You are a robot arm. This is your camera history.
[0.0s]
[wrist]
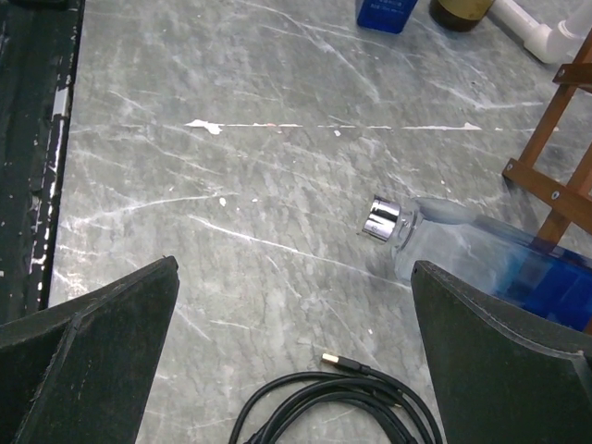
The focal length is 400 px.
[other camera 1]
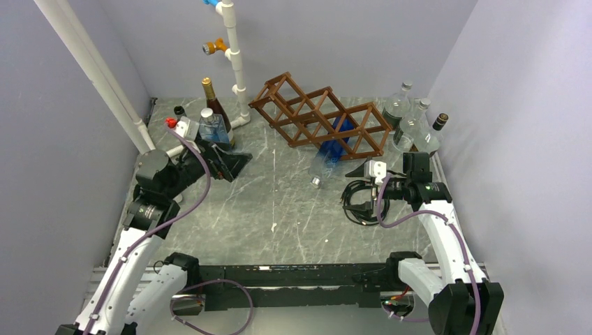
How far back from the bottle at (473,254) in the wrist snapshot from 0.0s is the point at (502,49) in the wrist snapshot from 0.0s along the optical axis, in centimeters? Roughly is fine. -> ~25 cm.
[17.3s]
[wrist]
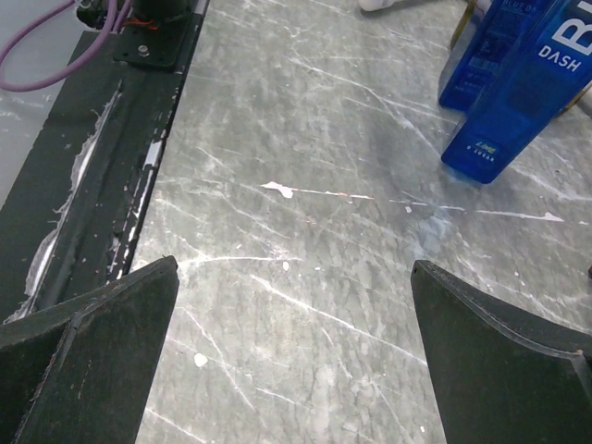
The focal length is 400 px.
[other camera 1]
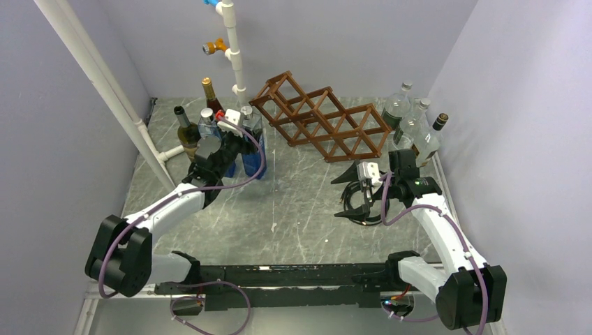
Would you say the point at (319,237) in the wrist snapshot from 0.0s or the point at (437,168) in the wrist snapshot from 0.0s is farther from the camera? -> The point at (437,168) in the wrist snapshot from 0.0s.
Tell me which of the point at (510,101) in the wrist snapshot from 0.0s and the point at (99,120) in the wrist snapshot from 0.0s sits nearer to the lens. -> The point at (99,120) in the wrist snapshot from 0.0s.
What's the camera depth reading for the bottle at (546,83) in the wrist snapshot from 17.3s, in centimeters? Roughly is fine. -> ~32 cm.
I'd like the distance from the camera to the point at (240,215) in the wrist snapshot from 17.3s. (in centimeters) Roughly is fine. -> ~39 cm.
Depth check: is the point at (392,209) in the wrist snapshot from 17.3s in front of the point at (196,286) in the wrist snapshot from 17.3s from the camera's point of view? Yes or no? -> No.
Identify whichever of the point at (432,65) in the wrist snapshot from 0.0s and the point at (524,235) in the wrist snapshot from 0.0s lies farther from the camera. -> The point at (432,65) in the wrist snapshot from 0.0s.
